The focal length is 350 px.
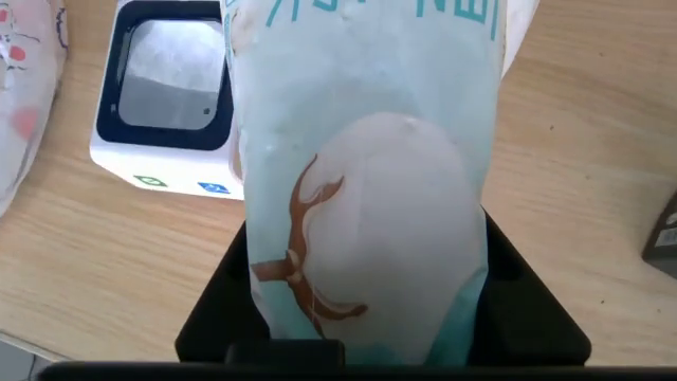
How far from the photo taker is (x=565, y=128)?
8.84 inches

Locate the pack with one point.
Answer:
[364, 127]

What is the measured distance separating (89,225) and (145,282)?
68 millimetres

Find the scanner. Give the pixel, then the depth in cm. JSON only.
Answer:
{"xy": [169, 101], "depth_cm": 20.4}

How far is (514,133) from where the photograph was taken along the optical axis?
230 millimetres

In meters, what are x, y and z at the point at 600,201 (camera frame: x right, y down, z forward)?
(0.164, 0.007, 0.214)

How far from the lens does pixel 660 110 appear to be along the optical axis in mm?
217

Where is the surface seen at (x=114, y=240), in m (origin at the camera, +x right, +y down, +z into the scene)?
(-0.167, 0.037, 0.256)

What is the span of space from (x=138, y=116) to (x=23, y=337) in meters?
0.202

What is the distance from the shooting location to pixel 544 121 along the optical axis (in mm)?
228

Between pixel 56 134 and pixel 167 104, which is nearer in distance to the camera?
pixel 167 104

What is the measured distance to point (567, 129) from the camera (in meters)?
0.224

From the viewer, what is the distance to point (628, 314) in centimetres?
20.0

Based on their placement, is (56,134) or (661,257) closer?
(661,257)

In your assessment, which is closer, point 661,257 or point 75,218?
point 661,257

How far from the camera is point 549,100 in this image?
0.230m

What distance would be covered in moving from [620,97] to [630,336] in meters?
0.147

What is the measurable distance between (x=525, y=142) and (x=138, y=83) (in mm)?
248

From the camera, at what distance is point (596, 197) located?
0.705 ft
